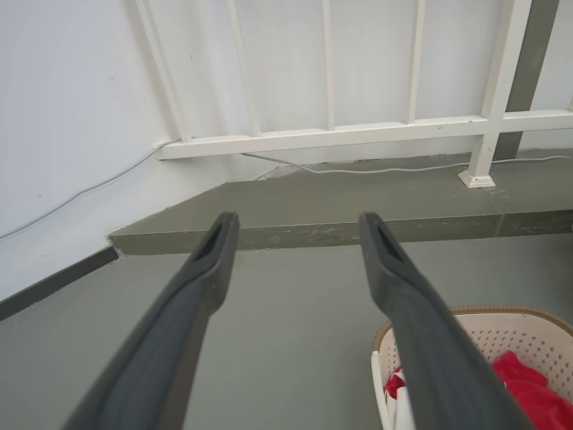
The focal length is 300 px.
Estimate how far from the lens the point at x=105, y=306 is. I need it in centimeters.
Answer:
71.4
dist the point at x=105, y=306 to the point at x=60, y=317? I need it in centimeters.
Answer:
10.7
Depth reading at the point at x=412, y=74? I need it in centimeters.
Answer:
67.5
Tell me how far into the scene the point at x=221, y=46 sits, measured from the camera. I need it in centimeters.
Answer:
79.4
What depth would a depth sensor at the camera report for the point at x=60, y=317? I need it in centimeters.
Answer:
70.2
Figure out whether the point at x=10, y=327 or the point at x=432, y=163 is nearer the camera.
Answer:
point at x=10, y=327
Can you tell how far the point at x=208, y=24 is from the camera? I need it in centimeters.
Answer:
74.5
